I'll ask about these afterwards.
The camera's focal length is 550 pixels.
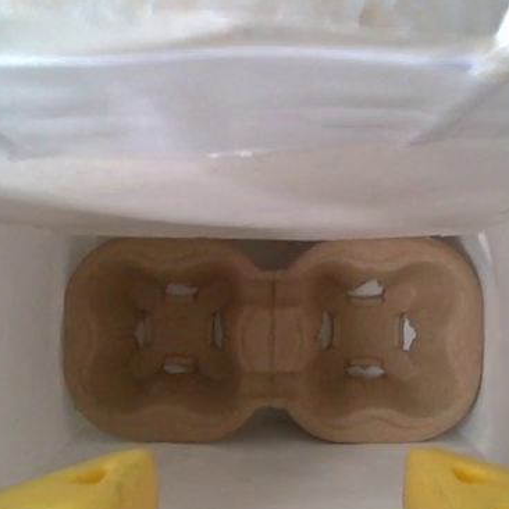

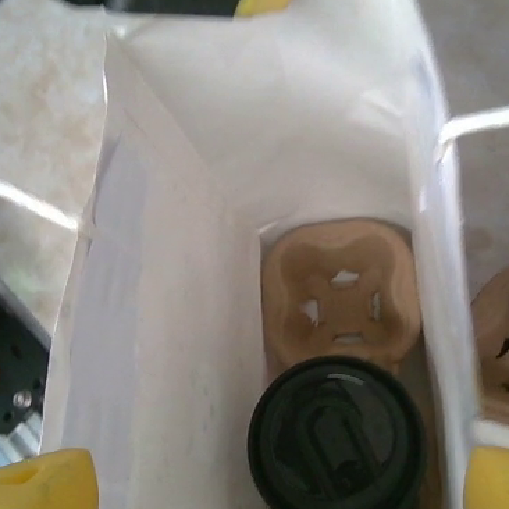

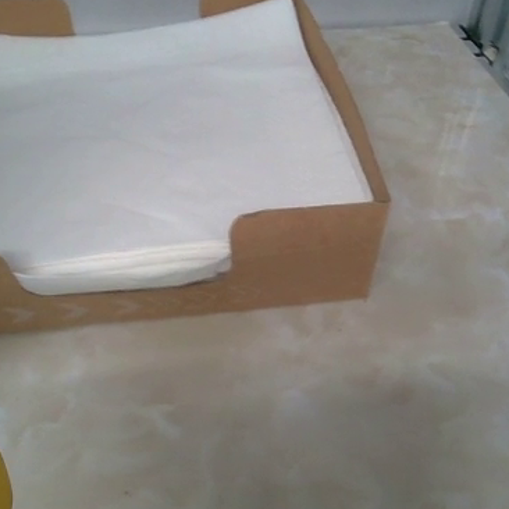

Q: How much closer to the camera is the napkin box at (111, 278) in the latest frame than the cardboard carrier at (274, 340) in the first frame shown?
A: 7.6 centimeters.
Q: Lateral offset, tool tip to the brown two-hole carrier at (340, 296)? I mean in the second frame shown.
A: Right 4.4 centimeters.
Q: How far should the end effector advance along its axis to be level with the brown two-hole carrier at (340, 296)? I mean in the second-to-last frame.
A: Approx. 26.1 centimeters.
